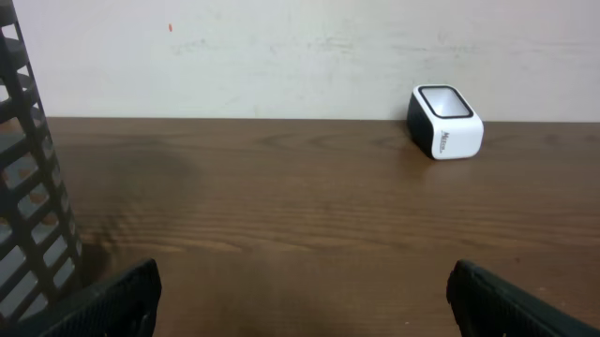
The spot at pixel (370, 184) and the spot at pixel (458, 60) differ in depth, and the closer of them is the spot at pixel (370, 184).
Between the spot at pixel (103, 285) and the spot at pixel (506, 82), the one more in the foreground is the spot at pixel (103, 285).
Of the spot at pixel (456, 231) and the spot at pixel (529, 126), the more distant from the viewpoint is the spot at pixel (529, 126).
